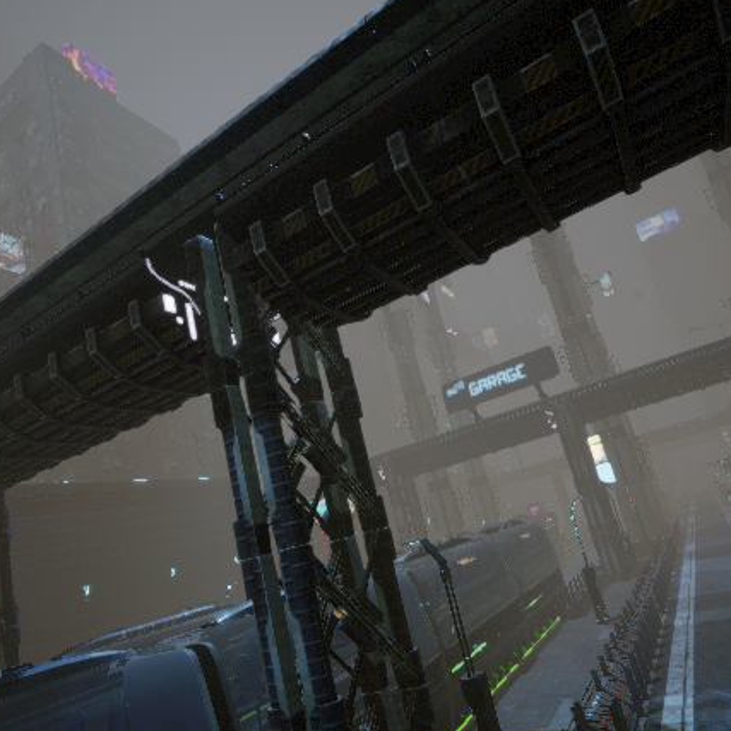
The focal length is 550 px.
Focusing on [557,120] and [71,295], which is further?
[71,295]

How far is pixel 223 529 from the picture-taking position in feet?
139

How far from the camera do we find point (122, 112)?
227 feet

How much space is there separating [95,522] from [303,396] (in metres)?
28.6

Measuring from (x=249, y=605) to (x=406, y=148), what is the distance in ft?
31.9

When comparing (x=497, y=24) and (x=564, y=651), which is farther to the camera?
(x=564, y=651)

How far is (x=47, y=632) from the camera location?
2941 cm

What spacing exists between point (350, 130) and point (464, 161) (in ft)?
5.76

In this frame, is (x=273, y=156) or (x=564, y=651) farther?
(x=564, y=651)

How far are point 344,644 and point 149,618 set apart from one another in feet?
88.3

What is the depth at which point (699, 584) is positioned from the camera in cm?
2586

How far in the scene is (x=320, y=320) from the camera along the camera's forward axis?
10.9m

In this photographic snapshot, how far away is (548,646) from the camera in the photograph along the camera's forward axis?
2162 centimetres

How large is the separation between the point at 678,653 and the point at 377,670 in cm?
1261

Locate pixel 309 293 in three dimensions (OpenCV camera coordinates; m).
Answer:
(-0.95, -1.20, 9.67)

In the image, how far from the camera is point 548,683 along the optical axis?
17038mm

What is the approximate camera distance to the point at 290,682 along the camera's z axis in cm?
825

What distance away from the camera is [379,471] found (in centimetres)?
4137

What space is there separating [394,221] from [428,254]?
1.03 meters

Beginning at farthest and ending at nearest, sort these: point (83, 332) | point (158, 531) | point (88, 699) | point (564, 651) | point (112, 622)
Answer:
point (158, 531) → point (112, 622) → point (564, 651) → point (88, 699) → point (83, 332)

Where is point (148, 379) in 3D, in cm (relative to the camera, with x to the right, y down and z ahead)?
(-450, 34, 1164)

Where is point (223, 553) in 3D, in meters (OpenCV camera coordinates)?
(-10.93, 14.67, 41.63)

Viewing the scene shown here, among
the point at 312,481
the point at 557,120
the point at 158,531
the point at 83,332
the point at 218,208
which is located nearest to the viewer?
the point at 557,120
